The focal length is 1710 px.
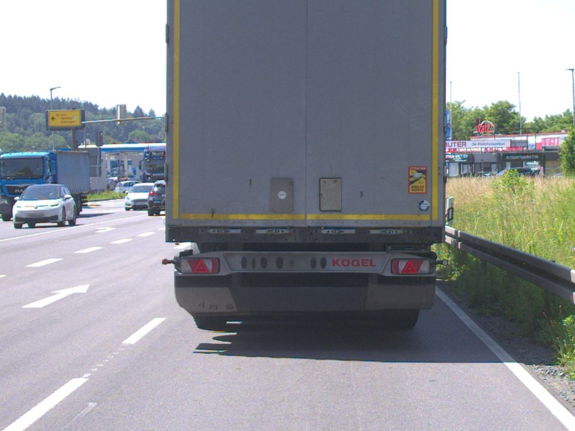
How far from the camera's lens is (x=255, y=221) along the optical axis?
15167 millimetres

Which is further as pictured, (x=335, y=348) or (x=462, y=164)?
(x=335, y=348)

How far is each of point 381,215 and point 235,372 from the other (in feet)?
6.66

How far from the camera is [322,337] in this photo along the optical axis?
56.5 feet

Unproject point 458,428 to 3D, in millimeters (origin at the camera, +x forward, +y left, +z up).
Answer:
(10862, -1091, -1348)

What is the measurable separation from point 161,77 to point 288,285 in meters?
2.35

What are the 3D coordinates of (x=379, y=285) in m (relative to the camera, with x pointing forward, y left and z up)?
(16.29, -0.88, -0.67)

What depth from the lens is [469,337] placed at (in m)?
17.4

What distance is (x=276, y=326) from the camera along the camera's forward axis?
18.5 meters

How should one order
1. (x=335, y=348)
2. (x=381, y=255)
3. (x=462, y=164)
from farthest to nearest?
(x=381, y=255) > (x=335, y=348) > (x=462, y=164)

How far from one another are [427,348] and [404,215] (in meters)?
1.32

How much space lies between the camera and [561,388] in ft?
42.9

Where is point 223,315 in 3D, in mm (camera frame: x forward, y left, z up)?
(15310, 574, -890)

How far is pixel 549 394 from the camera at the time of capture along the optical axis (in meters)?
12.6

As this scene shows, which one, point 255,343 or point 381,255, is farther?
point 381,255

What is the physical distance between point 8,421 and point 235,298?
4.32 metres

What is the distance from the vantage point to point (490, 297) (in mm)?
21914

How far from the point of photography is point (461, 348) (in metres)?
16.2

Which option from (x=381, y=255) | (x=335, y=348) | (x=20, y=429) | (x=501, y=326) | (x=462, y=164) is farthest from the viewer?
(x=501, y=326)

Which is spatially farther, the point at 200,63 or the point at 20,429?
the point at 200,63

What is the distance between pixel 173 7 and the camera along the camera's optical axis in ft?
49.6

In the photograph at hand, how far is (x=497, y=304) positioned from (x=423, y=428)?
424 inches

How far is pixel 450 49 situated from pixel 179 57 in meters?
2.40
